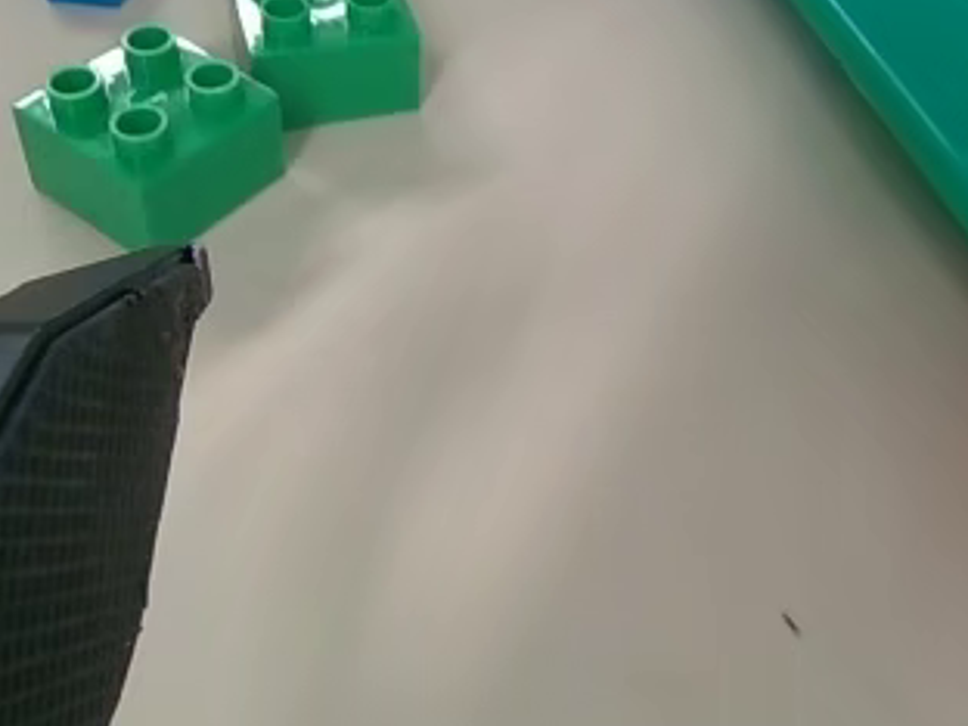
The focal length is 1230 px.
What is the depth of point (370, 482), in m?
0.176
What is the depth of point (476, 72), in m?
0.249
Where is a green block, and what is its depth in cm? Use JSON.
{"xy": [147, 138], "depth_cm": 19.4}
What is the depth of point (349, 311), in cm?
20.1
